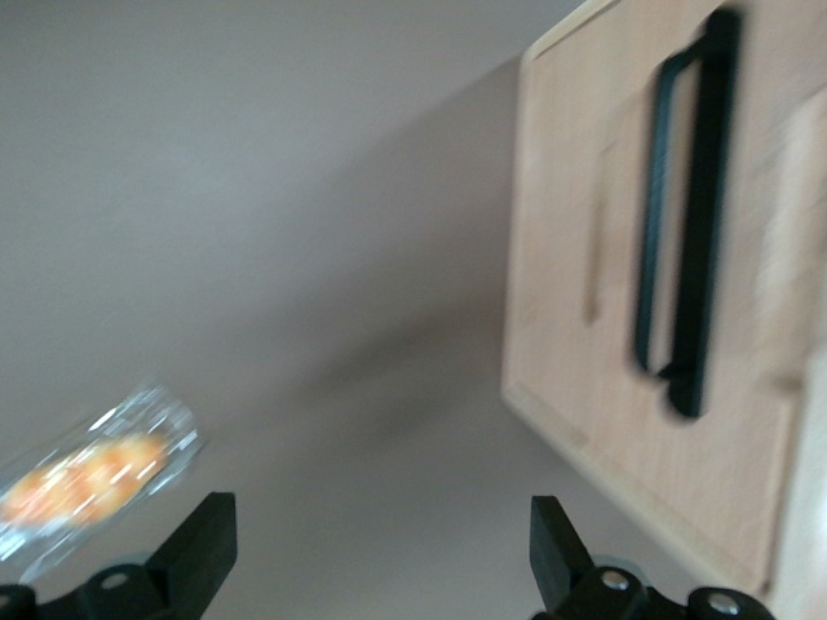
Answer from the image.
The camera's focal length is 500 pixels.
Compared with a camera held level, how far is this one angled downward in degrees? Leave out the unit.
75
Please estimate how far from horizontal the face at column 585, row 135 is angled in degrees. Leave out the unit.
90
